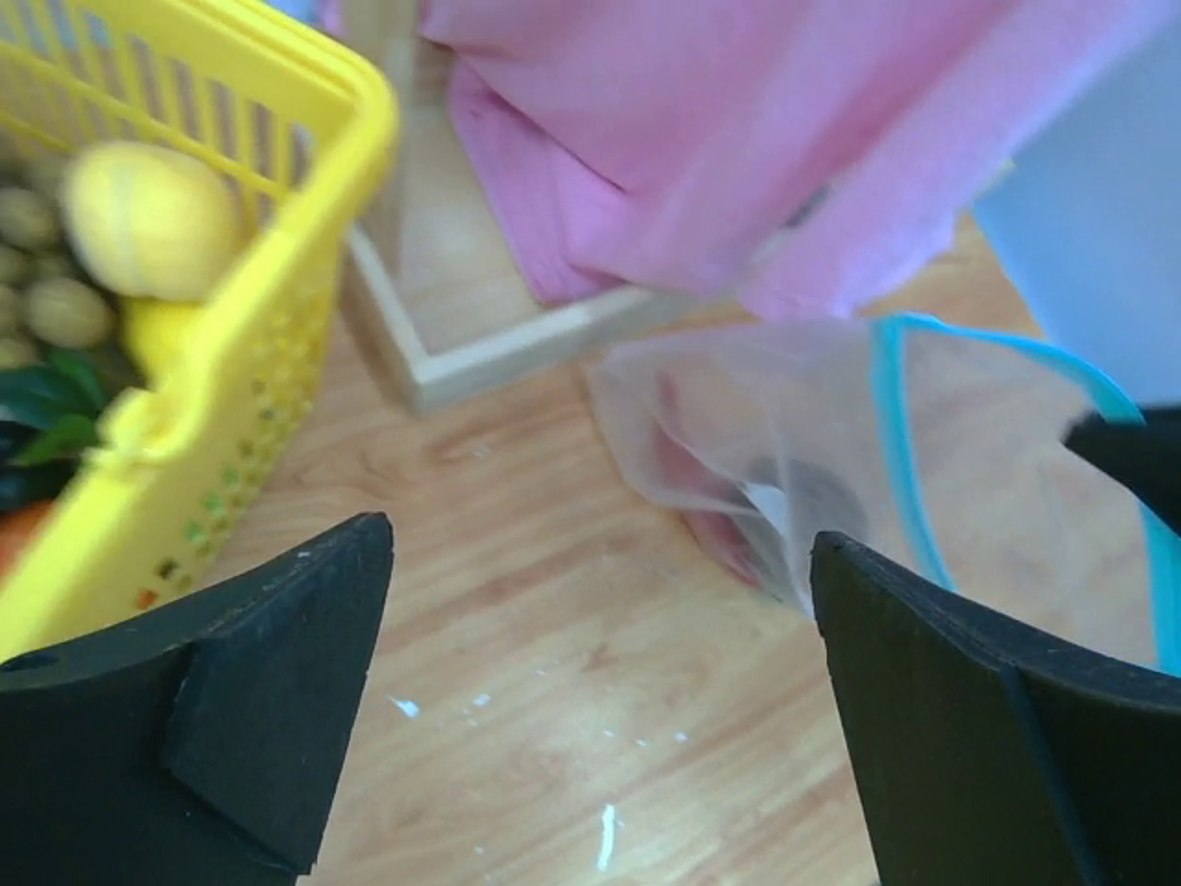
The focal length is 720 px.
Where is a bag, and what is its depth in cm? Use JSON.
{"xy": [953, 442], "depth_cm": 58.2}
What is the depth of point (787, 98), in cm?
31.9
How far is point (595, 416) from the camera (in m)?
0.50
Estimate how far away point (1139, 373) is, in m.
0.66
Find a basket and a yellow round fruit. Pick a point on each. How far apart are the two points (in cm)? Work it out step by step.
Basket: pixel (224, 82), depth ≈ 26.3 cm
Yellow round fruit: pixel (154, 222), depth ≈ 27.6 cm
Difference across the image ≈ 5.9 cm
Depth difference = 27.6 − 26.3 = 1.3 cm
Straight-line distance = √(difference across the image² + depth difference²) = √(5.9² + 1.3²) = 6.0 cm
